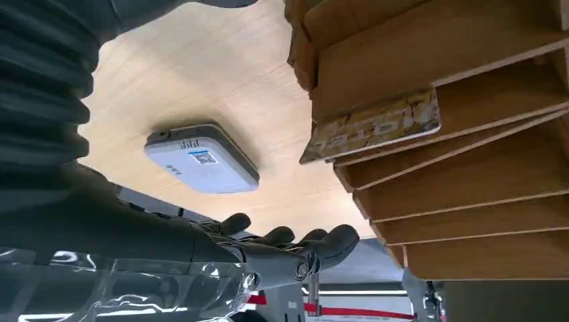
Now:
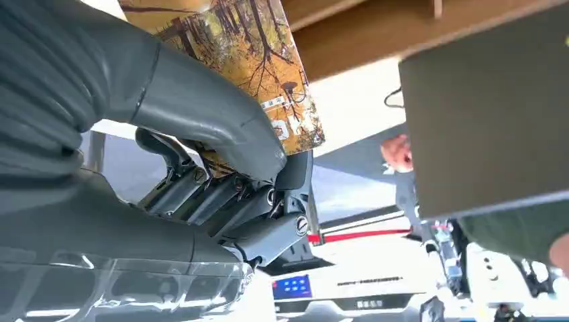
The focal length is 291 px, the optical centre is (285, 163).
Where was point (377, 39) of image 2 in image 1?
[436, 221]
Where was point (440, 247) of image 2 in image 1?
out of view
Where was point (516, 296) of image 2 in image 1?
out of view
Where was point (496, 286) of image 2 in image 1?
out of view
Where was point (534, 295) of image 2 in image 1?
out of view
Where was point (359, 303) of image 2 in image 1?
out of view
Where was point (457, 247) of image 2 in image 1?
out of view
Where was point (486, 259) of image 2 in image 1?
out of view
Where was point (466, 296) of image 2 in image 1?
out of view
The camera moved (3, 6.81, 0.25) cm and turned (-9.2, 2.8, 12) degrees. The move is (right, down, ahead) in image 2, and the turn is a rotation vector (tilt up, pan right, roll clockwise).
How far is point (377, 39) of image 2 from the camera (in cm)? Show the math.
In image 1: (436, 221)
Lens distortion: small
With the camera's turn undone = (436, 221) rotated by (9.2, -2.8, -12) degrees = (421, 143)
Disparity in y = 143 - 39 = 104 px
Pixels from centre = 143 - 163 = -20 px
Depth = (focal length * move down - pixels from centre * move ahead) / disparity = (291 * 6.81 - (-20) * 0.25) / 104 = (1981.71 - (-5)) / 104 = 1986.71 / 104 = 19.1 cm
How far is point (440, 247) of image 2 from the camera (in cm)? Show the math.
In image 1: out of view, so can't triangulate
Depth by eye: about 192.3 cm
